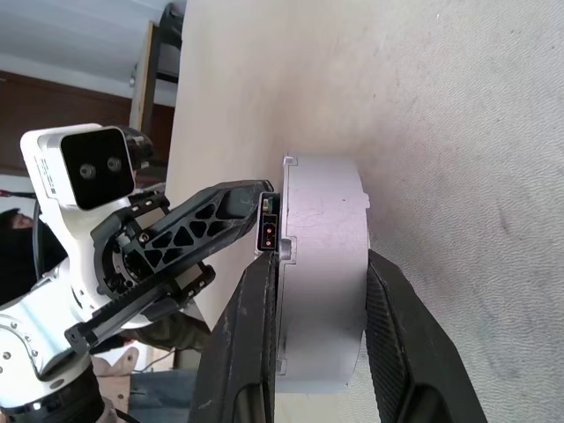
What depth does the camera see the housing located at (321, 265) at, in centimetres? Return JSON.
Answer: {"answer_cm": 8.8}
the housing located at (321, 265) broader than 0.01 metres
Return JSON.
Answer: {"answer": true}
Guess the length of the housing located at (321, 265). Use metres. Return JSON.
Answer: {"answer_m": 0.071}
